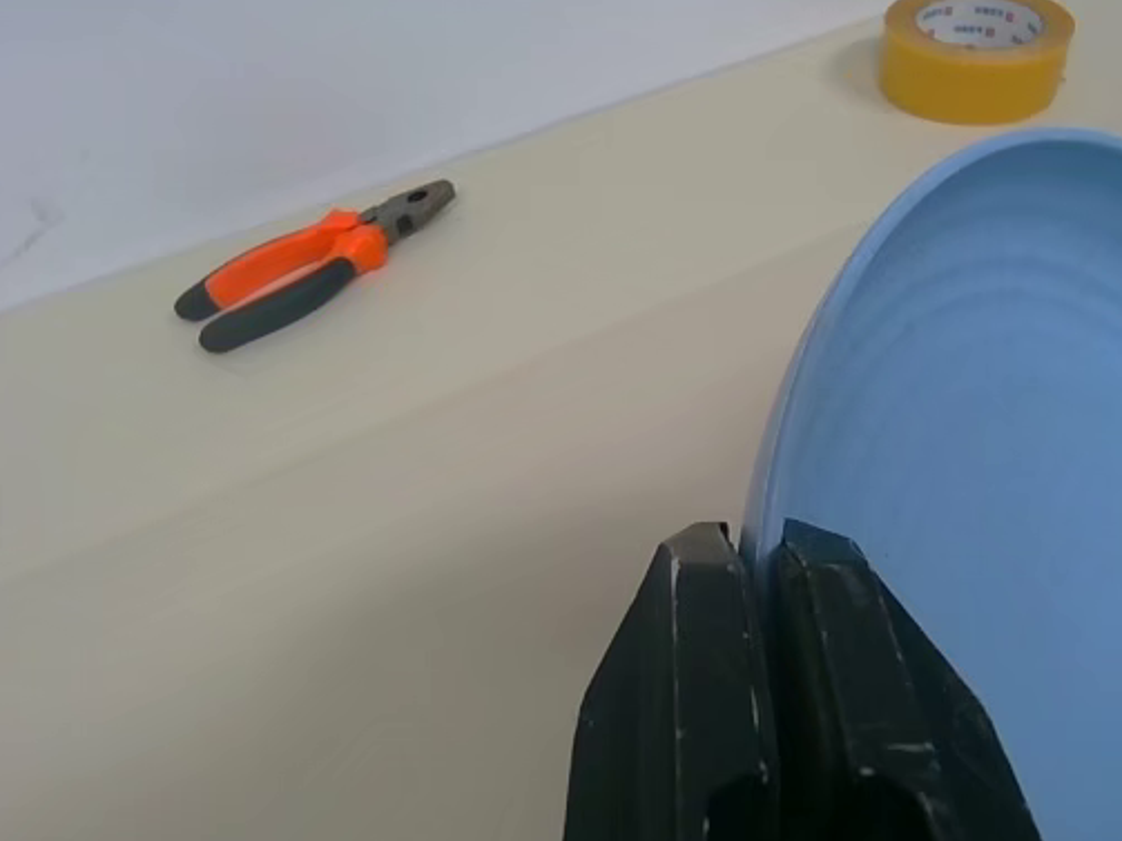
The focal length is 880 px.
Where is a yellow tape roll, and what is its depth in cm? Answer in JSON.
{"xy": [978, 52], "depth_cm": 46.2}
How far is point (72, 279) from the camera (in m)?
0.42
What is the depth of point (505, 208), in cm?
44.6
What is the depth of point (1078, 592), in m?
0.15
